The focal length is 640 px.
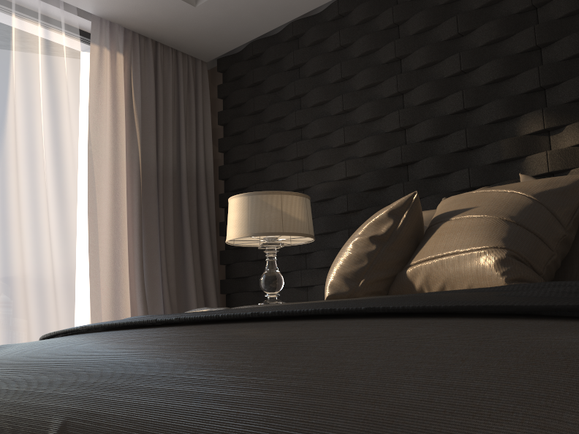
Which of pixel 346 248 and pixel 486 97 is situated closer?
pixel 346 248

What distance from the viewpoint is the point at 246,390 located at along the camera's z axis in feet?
2.86

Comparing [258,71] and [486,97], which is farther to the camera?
[258,71]

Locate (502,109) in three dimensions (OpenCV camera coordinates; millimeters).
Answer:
(1005, -509, 2965)

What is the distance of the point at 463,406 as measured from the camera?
64 centimetres

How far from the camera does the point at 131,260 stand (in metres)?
4.01

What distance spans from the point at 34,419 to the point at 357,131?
107 inches

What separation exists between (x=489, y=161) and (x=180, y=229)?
219 centimetres

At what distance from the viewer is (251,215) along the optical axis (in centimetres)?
320

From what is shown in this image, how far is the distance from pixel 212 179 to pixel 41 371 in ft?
10.9

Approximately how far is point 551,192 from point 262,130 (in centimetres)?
261

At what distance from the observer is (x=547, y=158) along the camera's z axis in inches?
110

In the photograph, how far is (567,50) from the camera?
2.76 m

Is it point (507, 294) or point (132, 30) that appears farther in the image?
point (132, 30)

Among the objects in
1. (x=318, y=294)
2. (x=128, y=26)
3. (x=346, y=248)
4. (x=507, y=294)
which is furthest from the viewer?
(x=128, y=26)

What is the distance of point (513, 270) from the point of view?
174 cm

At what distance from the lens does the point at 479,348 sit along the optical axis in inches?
28.5

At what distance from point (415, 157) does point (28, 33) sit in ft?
7.41

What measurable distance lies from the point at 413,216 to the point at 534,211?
39cm

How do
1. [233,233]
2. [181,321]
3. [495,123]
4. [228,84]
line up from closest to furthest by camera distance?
[181,321] → [495,123] → [233,233] → [228,84]

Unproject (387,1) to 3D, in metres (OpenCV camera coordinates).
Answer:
(0.55, -1.22, 3.60)

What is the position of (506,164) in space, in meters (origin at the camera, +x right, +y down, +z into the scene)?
(1.02, -0.25, 2.97)

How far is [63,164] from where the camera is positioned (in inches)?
149
